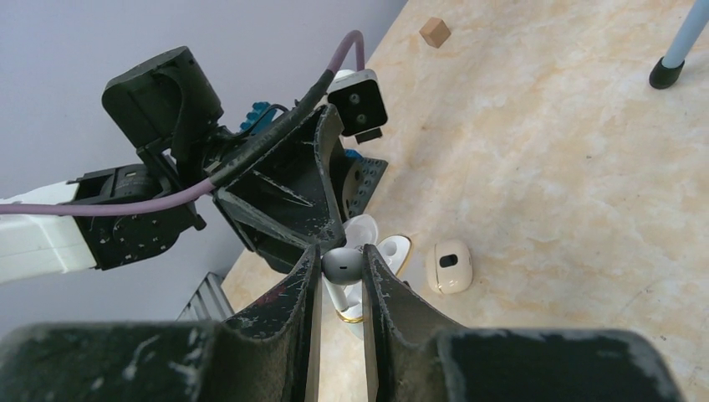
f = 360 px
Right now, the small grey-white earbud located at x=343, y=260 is 0.006 m from the gripper tips.
